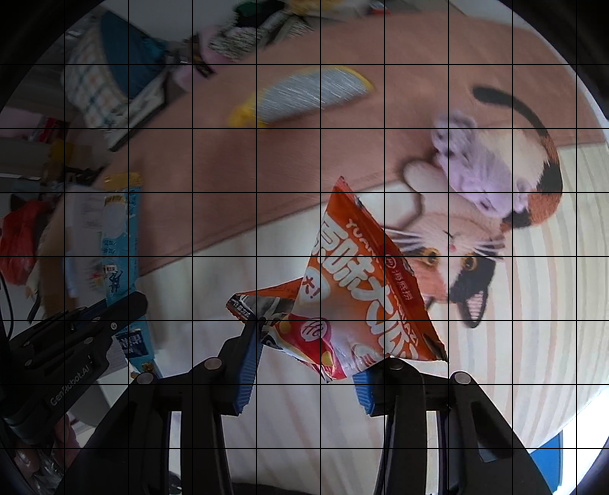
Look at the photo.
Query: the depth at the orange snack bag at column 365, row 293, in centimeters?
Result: 7.5
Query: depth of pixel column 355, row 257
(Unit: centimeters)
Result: 7.7
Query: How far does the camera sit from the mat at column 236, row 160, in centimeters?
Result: 23.3
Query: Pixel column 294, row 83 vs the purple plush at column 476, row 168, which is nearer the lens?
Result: purple plush at column 476, row 168
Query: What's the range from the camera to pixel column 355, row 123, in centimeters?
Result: 19.9
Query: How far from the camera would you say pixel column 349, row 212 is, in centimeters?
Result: 8.0
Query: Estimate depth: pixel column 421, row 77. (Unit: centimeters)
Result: 17.5
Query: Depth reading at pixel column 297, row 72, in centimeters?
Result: 21.1
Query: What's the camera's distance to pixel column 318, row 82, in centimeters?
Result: 17.6
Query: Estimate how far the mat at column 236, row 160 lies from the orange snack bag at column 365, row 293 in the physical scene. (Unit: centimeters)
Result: 21.8
